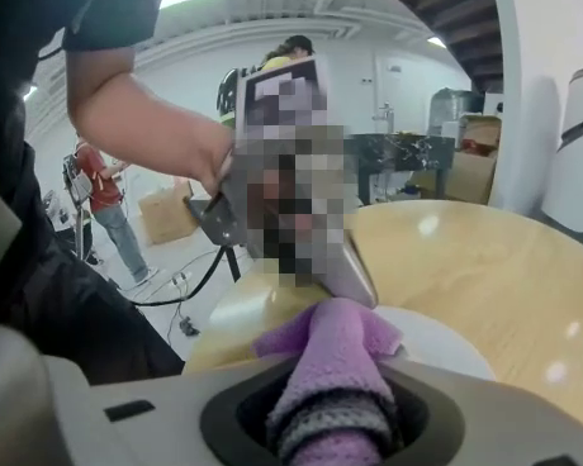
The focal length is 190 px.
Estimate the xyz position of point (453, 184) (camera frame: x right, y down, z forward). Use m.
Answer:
(0.833, -0.289, 0.790)

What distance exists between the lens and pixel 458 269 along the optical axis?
0.16 metres

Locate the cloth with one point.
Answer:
(331,331)

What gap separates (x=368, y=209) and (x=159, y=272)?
211.4 centimetres

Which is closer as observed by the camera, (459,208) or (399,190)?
(459,208)

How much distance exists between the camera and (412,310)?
5.08 inches

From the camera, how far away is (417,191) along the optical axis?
109.0 cm

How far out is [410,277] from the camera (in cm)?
16.6

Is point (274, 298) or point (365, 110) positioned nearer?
point (274, 298)

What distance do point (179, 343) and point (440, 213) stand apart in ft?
4.41

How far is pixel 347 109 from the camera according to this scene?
2769 millimetres

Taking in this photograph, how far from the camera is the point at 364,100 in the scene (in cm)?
270.9

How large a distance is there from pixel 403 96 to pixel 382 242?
383.6 cm

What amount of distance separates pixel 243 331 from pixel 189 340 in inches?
44.30

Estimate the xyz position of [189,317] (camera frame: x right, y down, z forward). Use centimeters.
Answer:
(-69.1, 52.9, 116.2)

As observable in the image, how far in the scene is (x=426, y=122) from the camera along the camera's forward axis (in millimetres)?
2831

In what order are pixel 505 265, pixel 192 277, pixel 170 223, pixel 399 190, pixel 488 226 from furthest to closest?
pixel 170 223
pixel 192 277
pixel 399 190
pixel 488 226
pixel 505 265

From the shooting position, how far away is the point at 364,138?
2.002 ft
